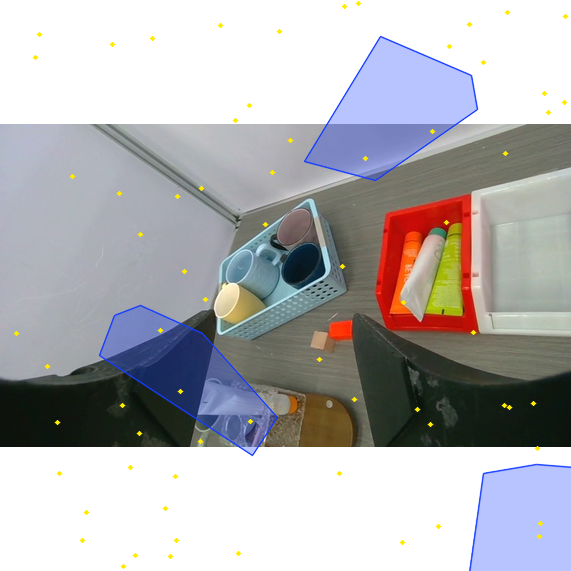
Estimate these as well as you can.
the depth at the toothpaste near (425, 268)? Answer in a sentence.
From the lens, the toothpaste near (425, 268) is about 41.0 cm away.
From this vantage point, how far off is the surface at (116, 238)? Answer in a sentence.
The surface at (116, 238) appears at a camera distance of 75.2 cm.
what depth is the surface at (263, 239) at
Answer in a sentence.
The depth at the surface at (263, 239) is 67.9 cm.
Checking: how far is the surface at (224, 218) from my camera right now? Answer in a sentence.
The surface at (224, 218) sits 99.6 cm from the camera.
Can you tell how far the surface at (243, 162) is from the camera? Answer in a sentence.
The picture puts the surface at (243, 162) at a depth of 75.1 cm.
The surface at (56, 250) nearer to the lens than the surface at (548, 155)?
no
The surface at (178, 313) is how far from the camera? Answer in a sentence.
The camera is separated from the surface at (178, 313) by 86.7 cm.
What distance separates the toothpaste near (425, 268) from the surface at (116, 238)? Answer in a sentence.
The distance separating the toothpaste near (425, 268) and the surface at (116, 238) is roughly 73.3 cm.
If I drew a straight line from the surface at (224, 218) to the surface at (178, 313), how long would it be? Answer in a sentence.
From the surface at (224, 218) to the surface at (178, 313) it is 35.6 cm.
